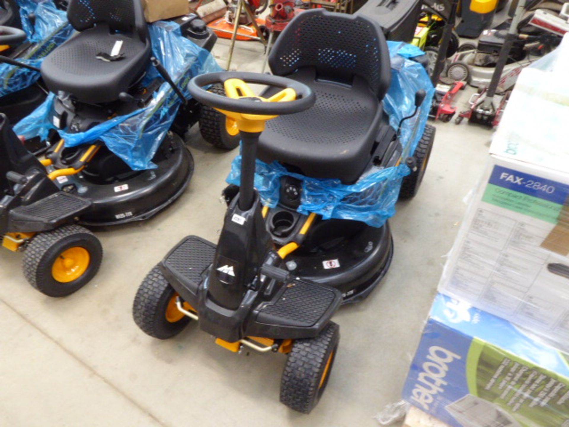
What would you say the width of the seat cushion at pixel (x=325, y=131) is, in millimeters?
450 mm

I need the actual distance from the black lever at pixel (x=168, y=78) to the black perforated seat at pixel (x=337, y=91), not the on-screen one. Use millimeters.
734 mm

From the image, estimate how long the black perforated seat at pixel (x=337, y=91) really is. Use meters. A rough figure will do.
0.58 m

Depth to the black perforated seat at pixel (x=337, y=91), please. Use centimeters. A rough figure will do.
240 cm

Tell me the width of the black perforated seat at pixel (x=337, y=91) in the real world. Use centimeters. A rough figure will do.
39 cm

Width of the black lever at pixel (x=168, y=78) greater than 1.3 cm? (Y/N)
Y

